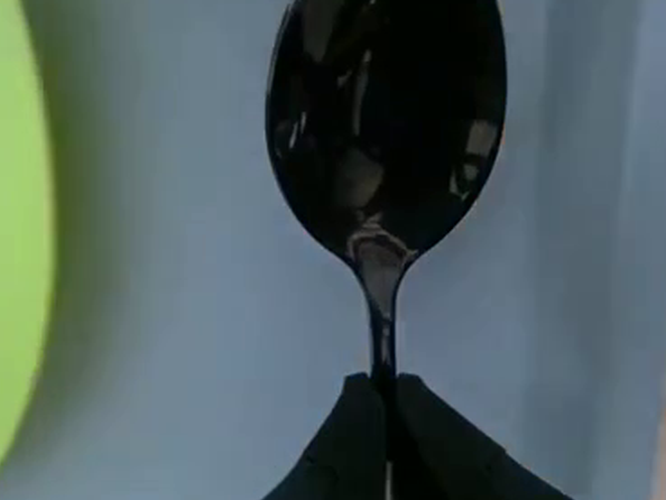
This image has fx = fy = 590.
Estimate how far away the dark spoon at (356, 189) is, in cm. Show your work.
True span ≈ 3.2 cm
Edge pixels: (282, 189), (481, 189)
Apparent span = 481 − 282 = 199 px
Depth = focal length × true span ÷ apparent span = 590 × 3.2 ÷ 199 = 9.5 cm
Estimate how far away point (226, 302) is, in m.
0.126
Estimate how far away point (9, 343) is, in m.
0.136
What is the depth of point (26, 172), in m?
0.125
